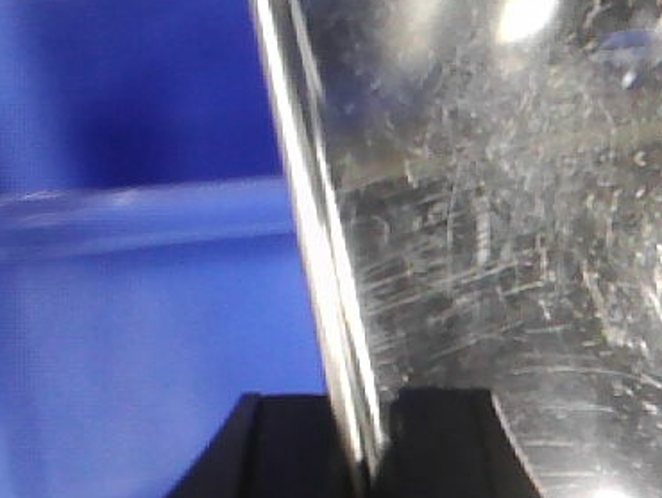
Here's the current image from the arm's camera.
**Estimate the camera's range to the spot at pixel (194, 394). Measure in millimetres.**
roughly 349 mm

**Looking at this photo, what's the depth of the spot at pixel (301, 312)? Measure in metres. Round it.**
roughly 0.33 m

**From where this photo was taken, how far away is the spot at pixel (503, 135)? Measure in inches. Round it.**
roughly 7 in

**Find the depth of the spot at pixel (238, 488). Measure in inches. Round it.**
roughly 4 in

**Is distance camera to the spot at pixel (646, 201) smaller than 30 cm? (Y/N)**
Y

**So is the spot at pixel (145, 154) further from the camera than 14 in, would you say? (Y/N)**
Y

